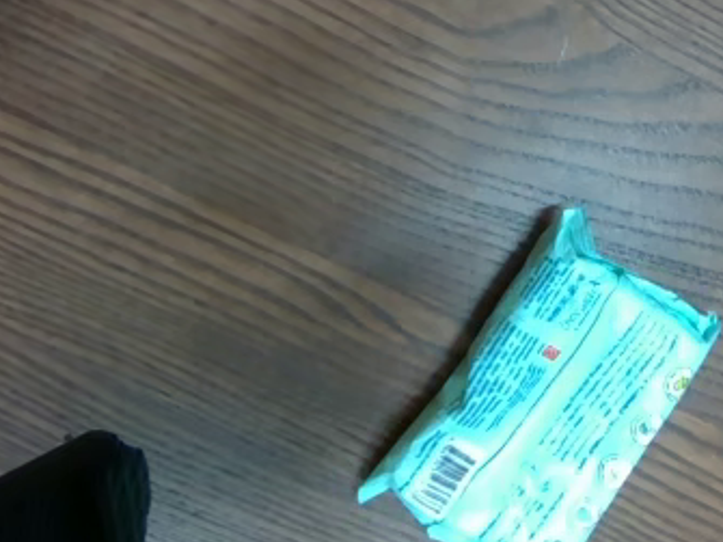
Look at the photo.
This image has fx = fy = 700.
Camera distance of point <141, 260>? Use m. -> 0.267 meters.
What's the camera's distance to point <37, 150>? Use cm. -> 26.5 centimeters.
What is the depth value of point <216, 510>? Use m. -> 0.274 meters.
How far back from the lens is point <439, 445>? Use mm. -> 248 millimeters.
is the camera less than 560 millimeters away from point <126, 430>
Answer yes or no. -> Yes.
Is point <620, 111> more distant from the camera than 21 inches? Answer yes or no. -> No.
